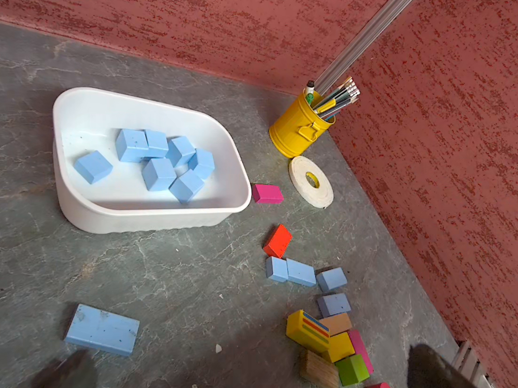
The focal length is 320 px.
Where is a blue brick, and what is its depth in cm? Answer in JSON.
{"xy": [159, 176], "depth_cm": 41.2}
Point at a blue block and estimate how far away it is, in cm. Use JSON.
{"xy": [106, 331], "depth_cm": 29.9}
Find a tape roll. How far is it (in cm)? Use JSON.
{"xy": [317, 194], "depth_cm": 68.4}
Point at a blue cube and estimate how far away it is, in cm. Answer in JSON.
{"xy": [131, 143], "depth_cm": 41.3}
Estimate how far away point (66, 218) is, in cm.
34.5
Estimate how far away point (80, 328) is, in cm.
28.7
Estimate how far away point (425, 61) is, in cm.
78.5
